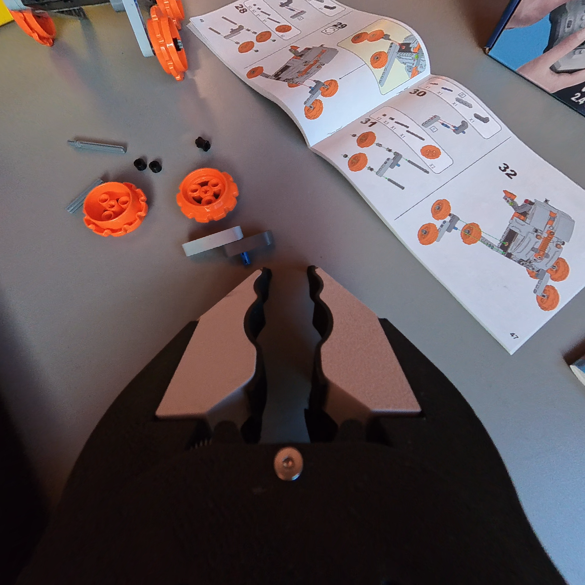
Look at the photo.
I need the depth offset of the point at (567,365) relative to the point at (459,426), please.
3.0 inches behind.
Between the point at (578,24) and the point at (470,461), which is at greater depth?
The point at (578,24) is the more distant one.
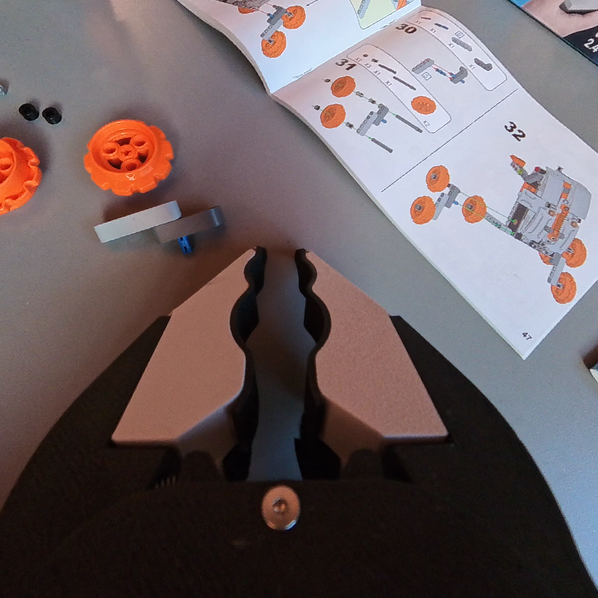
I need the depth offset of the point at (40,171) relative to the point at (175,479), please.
3.2 inches behind.
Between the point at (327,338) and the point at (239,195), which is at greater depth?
The point at (239,195) is the more distant one.
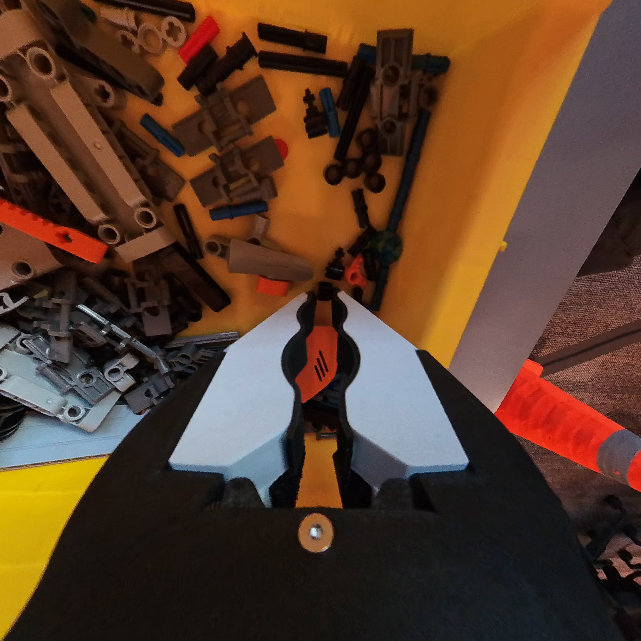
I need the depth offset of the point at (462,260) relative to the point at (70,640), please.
2.4 inches behind.
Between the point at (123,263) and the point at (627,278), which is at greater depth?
The point at (627,278) is the more distant one.
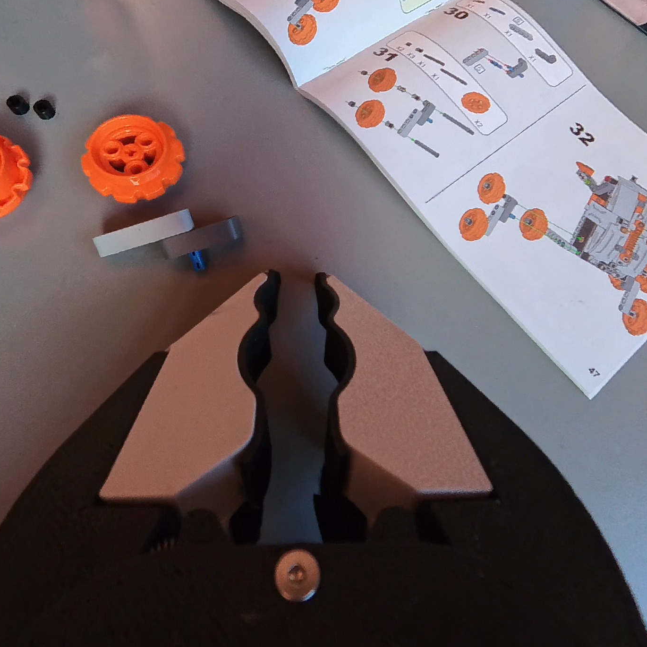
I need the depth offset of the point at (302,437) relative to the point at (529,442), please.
2.5 inches behind.
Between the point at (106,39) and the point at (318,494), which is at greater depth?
The point at (106,39) is the more distant one.
